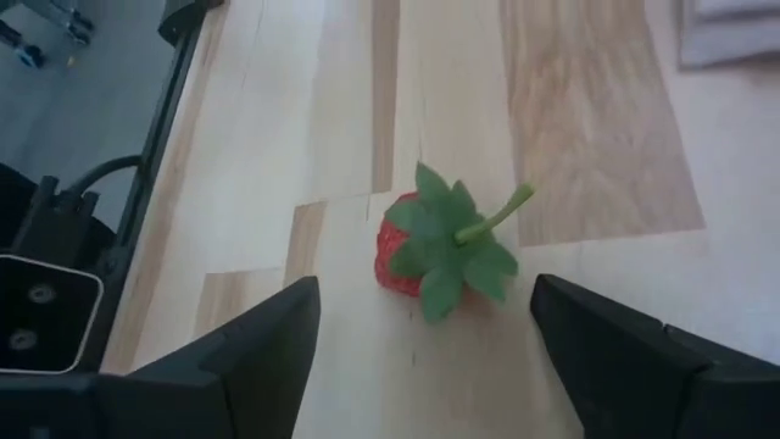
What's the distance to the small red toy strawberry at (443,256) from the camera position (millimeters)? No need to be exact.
110mm
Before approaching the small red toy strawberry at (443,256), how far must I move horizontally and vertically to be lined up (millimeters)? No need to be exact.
right by 4mm, then up by 8mm
